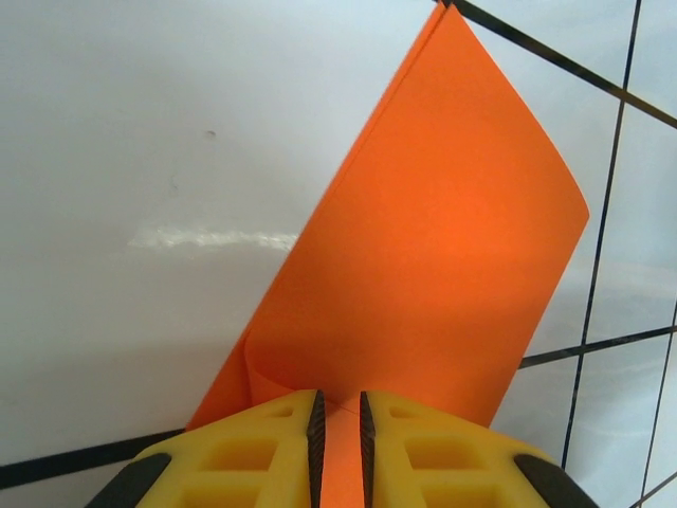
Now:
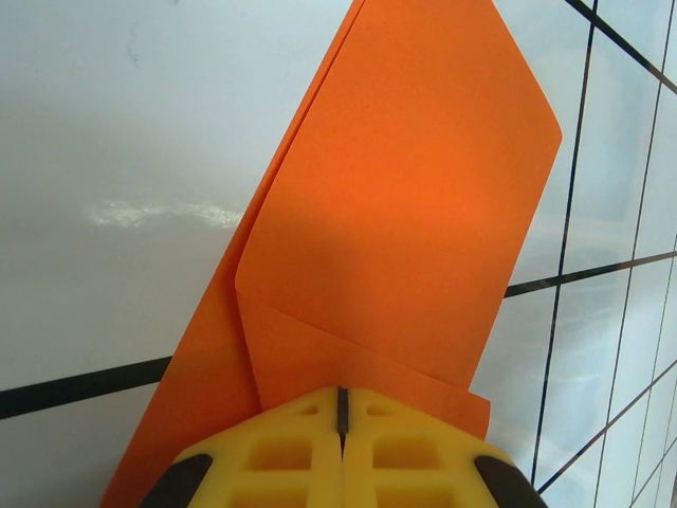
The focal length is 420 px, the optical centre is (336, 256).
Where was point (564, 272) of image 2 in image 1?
[587, 342]
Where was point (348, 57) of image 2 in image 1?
[366, 158]
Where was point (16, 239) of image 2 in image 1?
[68, 331]
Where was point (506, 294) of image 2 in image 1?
[522, 366]
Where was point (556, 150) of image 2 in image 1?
[582, 229]
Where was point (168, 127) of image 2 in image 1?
[199, 232]
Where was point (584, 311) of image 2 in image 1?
[612, 381]
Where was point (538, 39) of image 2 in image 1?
[562, 122]
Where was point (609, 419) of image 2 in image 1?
[645, 493]
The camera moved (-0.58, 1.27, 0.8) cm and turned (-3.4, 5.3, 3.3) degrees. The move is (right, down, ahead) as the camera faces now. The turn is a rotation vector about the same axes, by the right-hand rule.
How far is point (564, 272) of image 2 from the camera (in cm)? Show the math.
In image 1: (587, 342)
Lens distortion: small
With the camera's turn undone = (587, 342) rotated by (3.4, -5.3, -3.3) degrees = (538, 300)
Parallax in y = 300 − 272 = 28 px
Pixels from centre = 300 − 256 = 44 px
Depth = (focal length × move down − pixels from centre × move ahead) ÷ parallax = (420 × 1.27 − 44 × 0.8) ÷ 28 = (533.4 − 35.2) ÷ 28 = 498.2 ÷ 28 = 17.8 cm
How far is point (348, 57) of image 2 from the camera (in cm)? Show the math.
In image 1: (366, 158)
Lens distortion: small
With the camera's turn undone = (366, 158) rotated by (3.4, -5.3, -3.3) degrees = (321, 131)
Parallax in y = 131 − 57 = 74 px
Pixels from centre = 131 − 256 = -125 px
Depth = (focal length × move down − pixels from centre × move ahead) ÷ parallax = (420 × 1.27 − (-125) × 0.8) ÷ 74 = (533.4 − (-100)) ÷ 74 = 633.4 ÷ 74 = 8.6 cm
